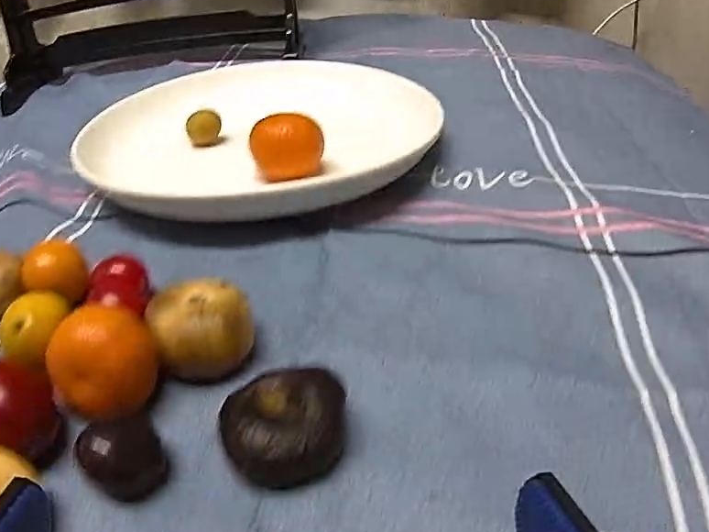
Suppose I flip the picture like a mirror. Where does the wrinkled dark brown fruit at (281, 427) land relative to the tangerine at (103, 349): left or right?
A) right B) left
B) left
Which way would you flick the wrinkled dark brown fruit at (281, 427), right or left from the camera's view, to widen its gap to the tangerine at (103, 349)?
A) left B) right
B) right
